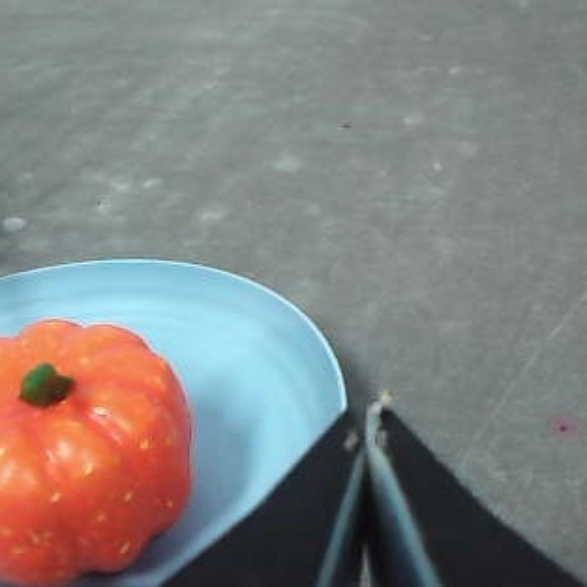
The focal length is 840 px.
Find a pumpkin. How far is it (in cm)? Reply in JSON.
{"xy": [44, 451], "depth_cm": 22.0}
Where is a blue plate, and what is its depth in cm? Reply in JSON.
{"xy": [231, 336], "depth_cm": 33.0}
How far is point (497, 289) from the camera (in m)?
0.36
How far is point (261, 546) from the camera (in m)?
0.09
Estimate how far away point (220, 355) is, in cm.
32.6
